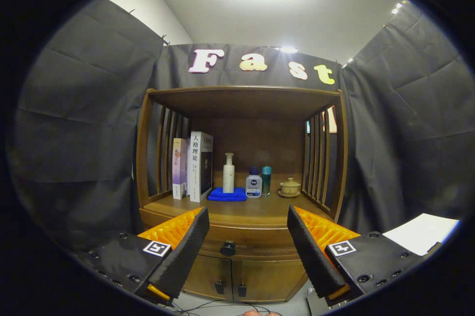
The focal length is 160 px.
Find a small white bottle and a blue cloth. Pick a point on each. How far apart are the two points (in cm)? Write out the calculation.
Small white bottle: pixel (253, 181), depth ~ 58.2 cm
Blue cloth: pixel (218, 196), depth ~ 53.5 cm
Difference in the image plane ~ 13.4 cm
Depth difference = 58.2 - 53.5 = 4.7 cm
Distance = sqrt(difference in the image plane**2 + depth difference**2) = sqrt(13.4**2 + 4.7**2) = 14.2 cm
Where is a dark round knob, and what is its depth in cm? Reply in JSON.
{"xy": [228, 251], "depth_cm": 29.1}
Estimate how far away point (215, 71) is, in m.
1.17
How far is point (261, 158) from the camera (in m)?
0.70
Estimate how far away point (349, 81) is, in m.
1.26
